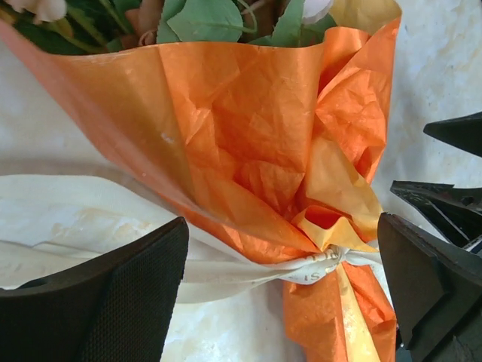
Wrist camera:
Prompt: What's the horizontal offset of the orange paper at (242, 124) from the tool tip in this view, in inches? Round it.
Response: 1in to the left

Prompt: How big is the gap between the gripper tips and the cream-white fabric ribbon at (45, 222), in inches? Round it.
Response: 6in

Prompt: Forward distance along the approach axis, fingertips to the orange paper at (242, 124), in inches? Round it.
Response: 3in

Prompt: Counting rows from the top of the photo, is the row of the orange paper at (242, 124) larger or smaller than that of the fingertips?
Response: smaller

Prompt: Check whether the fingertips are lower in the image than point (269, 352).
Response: no

